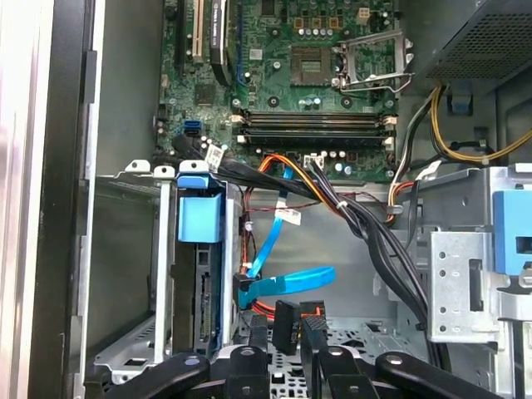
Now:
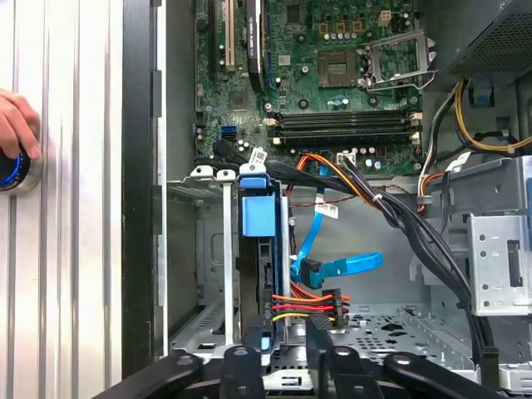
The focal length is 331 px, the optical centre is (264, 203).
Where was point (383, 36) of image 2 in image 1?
[361, 34]
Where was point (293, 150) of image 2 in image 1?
[258, 150]
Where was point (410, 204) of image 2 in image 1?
[379, 213]
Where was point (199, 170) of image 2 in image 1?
[134, 165]
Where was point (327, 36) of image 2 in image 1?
[301, 32]
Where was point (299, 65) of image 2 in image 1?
[271, 60]
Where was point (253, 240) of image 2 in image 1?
[192, 246]
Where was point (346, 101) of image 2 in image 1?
[318, 101]
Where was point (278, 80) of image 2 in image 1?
[247, 74]
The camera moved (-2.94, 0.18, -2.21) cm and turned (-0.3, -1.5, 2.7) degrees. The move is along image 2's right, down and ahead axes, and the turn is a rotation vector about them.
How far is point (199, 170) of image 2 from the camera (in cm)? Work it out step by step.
In image 1: (134, 165)
Lens distortion: small
Corrected for the turn = (134, 165) rotated by (0.3, 1.5, -2.7) degrees = (142, 170)
Parallax in x = 142 - 199 = -57 px
Pixels from centre = 142 - 264 = -122 px
Depth = (focal length · move right - pixels from centre · move ahead) / parallax = (331 · (-2.94) - (-122) · (-2.21)) / (-57) = (-973.14 - 269.62) / (-57) = -1242.76 / (-57) = 21.8 cm
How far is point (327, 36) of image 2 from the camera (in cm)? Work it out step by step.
In image 1: (301, 32)
Lens distortion: small
Corrected for the turn = (301, 32) rotated by (0.3, 1.5, -2.7) degrees = (302, 28)
Parallax in x = 302 - 327 = -25 px
Pixels from centre = 302 - 264 = 38 px
Depth = (focal length · move right - pixels from centre · move ahead) / parallax = (331 · (-2.94) - 38 · (-2.21)) / (-25) = (-973.14 - (-83.98)) / (-25) = -889.16 / (-25) = 35.6 cm
